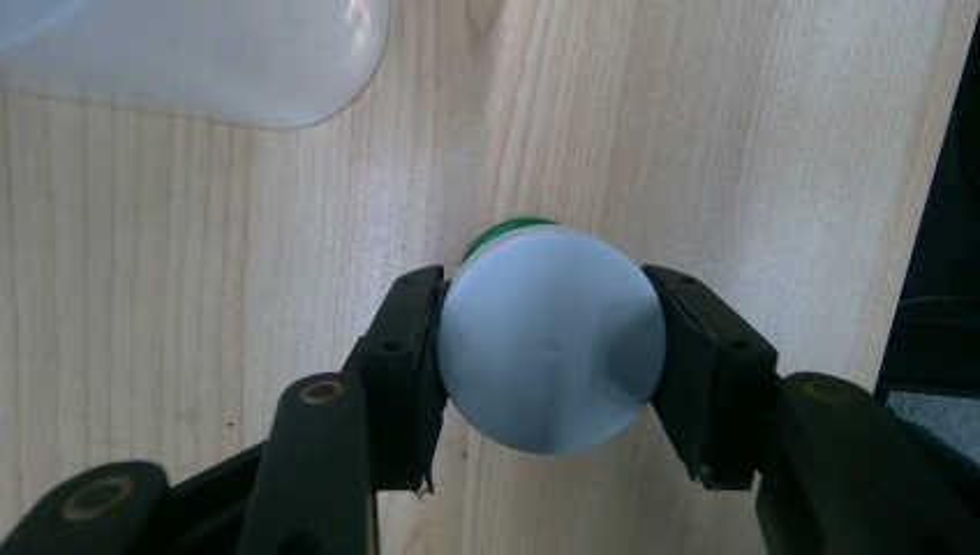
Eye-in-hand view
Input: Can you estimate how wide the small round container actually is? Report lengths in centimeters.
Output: That'd be about 3.9 centimeters.
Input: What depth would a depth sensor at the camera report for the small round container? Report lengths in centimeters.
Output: Depth: 8.5 centimeters.
